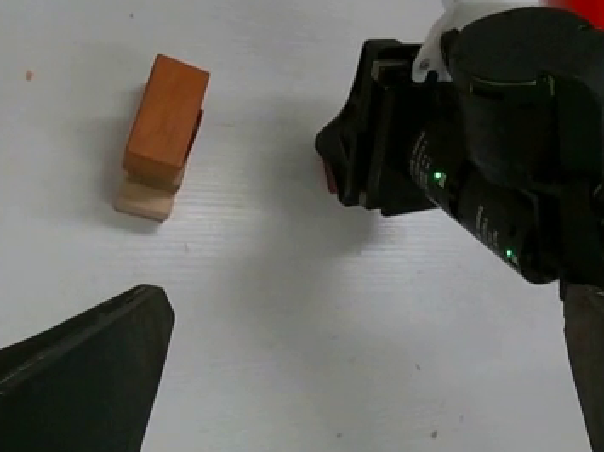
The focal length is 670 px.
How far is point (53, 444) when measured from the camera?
4.21 inches

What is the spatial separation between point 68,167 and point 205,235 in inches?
3.48

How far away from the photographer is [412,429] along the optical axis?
44.5cm

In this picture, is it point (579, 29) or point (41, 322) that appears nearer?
point (579, 29)

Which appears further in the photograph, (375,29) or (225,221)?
(375,29)

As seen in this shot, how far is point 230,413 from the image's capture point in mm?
410

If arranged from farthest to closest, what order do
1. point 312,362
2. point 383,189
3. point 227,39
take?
point 227,39
point 312,362
point 383,189

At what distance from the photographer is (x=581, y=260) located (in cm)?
25.6

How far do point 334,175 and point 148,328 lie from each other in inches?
11.77

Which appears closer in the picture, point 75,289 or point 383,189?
point 383,189

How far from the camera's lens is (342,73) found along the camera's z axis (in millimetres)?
490

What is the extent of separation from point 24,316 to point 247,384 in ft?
0.431

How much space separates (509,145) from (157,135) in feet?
0.610

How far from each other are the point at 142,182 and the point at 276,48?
0.494 feet

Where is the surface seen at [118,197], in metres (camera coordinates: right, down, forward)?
(-0.103, -0.016, 0.394)

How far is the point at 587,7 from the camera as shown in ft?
1.785

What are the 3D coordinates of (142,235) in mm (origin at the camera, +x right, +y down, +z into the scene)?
(-95, 6, 418)

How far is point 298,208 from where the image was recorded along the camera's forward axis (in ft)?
1.493

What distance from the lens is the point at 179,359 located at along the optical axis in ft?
1.339

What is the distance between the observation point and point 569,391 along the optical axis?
19.36 inches

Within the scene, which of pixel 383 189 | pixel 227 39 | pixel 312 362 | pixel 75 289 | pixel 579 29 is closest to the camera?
pixel 579 29

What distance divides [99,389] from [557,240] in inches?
8.27

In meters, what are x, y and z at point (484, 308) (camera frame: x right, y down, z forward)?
(0.136, 0.062, 0.484)
